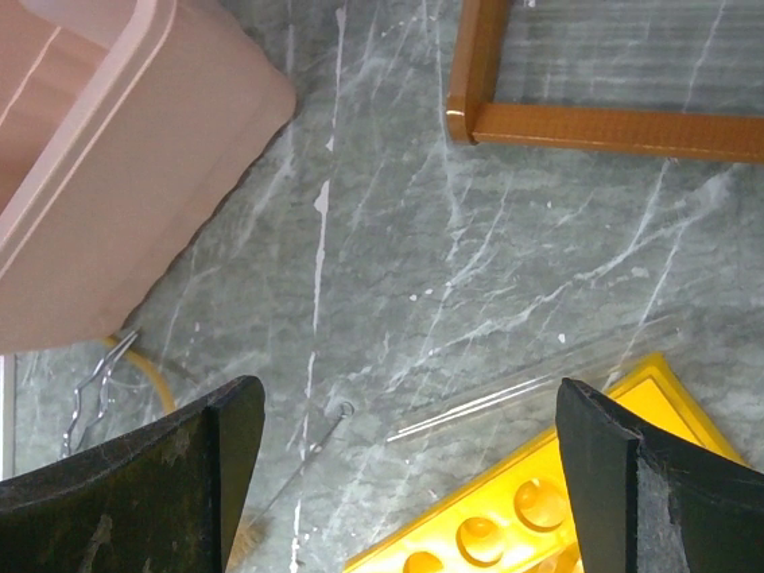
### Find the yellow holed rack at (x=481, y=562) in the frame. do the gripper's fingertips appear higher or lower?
higher

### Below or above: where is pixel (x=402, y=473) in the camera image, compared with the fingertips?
below

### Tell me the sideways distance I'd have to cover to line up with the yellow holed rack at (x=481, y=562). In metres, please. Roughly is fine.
right 0.03

